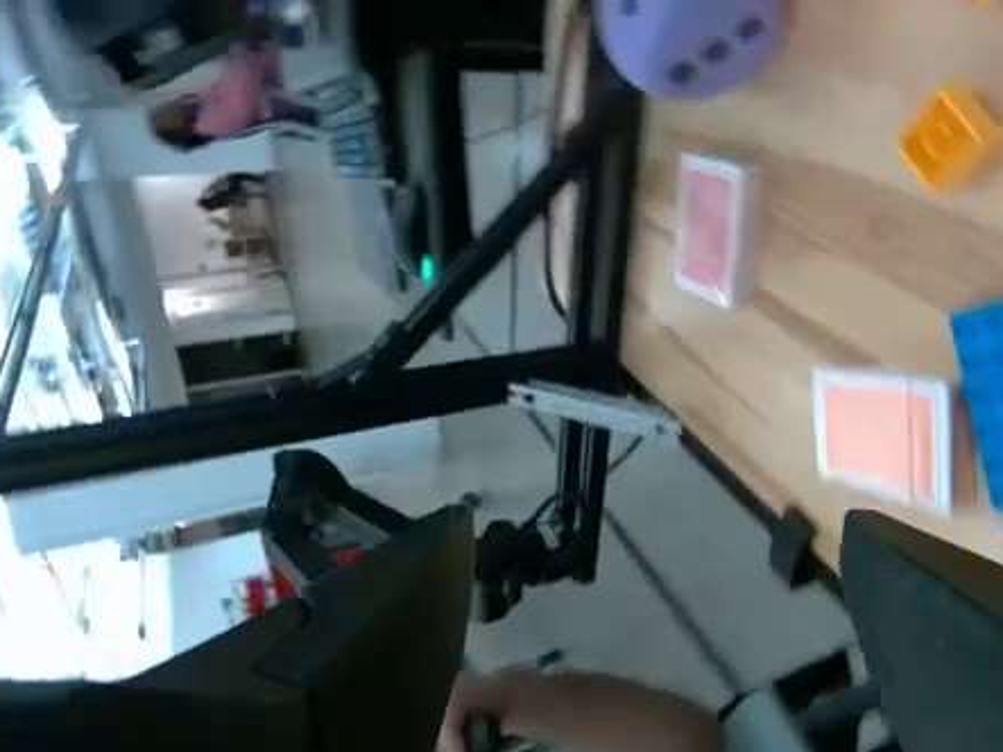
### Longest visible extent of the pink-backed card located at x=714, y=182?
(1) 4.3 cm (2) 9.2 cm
(2) 9.2 cm

